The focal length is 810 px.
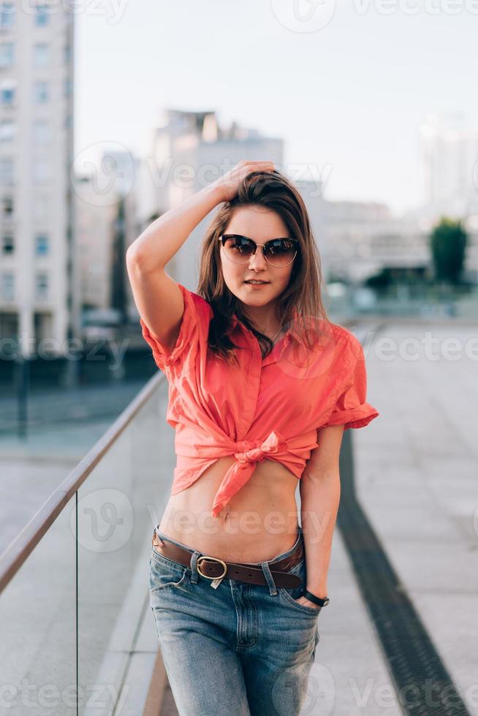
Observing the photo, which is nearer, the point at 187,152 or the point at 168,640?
the point at 168,640

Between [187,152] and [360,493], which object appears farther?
[187,152]

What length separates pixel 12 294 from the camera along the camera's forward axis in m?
57.2

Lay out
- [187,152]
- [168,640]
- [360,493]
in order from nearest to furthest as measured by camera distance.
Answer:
[168,640], [360,493], [187,152]

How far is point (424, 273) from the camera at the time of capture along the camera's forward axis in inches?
2862

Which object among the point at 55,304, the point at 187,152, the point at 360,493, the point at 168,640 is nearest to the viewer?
the point at 168,640

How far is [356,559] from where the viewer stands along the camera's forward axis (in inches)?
170

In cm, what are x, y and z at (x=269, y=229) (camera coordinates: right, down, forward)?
(6, -24, 153)

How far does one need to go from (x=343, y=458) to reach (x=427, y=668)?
3.31 meters

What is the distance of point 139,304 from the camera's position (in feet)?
4.80

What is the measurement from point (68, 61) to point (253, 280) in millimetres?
62865

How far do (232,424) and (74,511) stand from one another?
57 cm

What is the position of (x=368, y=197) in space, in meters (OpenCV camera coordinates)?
(9.68, -12.04, 60.84)

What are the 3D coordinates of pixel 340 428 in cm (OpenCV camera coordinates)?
(20, 14, 160)

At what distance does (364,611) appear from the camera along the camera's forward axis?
3607mm

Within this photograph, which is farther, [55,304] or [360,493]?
[55,304]

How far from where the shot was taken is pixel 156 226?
1.47 m

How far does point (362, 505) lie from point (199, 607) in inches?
166

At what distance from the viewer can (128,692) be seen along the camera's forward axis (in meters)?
2.50

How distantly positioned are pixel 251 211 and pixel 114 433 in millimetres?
1114

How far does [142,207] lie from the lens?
2635 inches

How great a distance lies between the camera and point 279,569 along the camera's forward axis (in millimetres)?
1491

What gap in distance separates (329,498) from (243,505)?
7.2 inches
